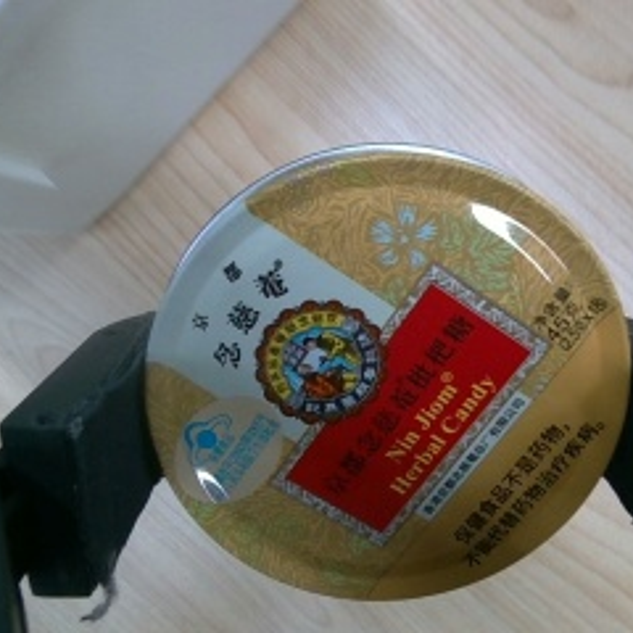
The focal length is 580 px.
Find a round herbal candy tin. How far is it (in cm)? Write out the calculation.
Location: (386, 389)
Opposite edges: (177, 270), (595, 479)
Span in pixels = √((595 - 177)² + (479 - 270)²) = 467 px
Actual span ≈ 6.0 cm
Depth = focal length × actual span / span in pixels = 580 × 6.0 / 467 = 7.5 cm
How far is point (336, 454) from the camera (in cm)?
7.3
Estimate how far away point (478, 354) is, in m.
0.069
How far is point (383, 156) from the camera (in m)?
0.064
